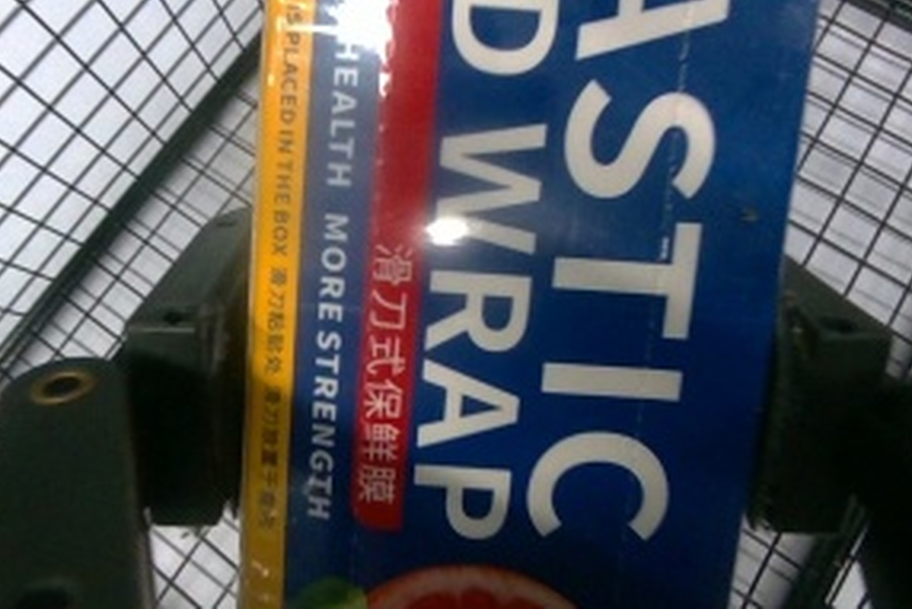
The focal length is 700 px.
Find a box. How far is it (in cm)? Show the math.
Pixel: (540, 7)
Endpoints: (255, 213), (784, 236)
Span in the image = √((784 − 255)² + (236 − 213)²) = 529 px
Real span ≈ 4.6 cm
Depth = focal length × real span / span in the image = 700 × 4.6 / 529 = 6.1 cm
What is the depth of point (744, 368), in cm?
6.1
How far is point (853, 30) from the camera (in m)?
0.203
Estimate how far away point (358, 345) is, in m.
0.062
